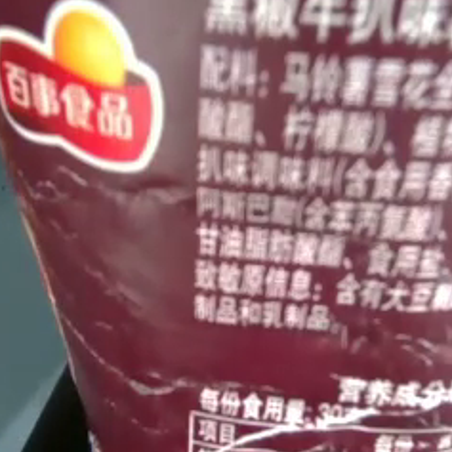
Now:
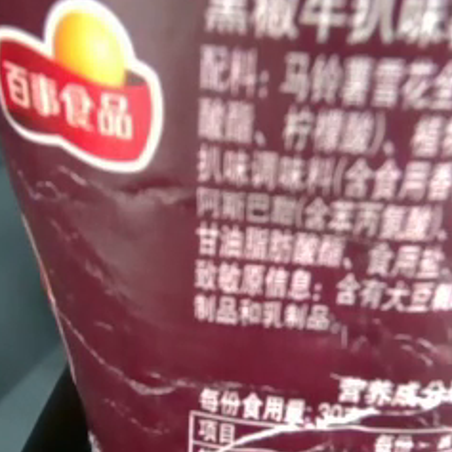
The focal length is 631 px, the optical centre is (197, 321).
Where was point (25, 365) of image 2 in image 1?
out of view
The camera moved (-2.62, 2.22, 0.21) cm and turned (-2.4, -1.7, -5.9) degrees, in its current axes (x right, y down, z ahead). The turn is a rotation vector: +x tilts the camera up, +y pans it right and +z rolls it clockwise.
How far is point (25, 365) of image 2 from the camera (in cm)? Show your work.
Same point in image 1: out of view, so can't triangulate
Depth ~ 35.6 cm
